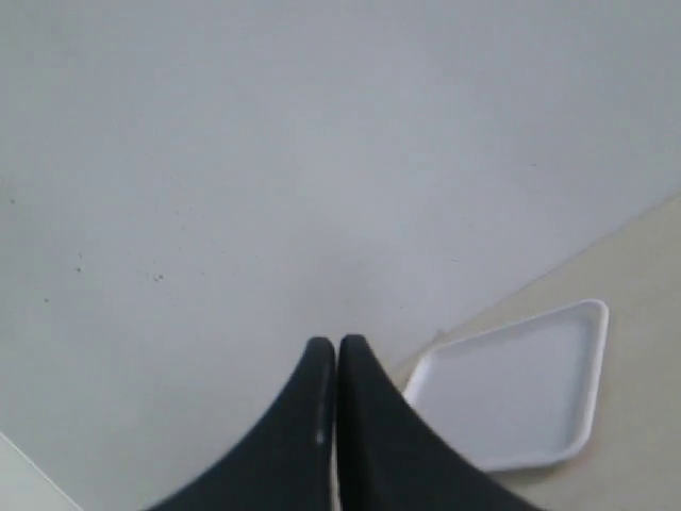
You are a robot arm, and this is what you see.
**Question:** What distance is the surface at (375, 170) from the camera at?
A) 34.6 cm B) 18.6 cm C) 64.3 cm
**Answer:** C

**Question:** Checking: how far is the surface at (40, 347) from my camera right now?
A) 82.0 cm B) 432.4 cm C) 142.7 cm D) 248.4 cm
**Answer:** A

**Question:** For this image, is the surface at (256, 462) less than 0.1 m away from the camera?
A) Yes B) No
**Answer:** A

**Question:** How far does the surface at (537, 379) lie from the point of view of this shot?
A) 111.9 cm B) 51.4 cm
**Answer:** B

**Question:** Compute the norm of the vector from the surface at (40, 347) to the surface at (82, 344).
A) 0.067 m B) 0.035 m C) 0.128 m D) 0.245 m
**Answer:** A

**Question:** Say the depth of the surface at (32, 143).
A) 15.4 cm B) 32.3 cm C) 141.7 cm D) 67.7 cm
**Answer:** D

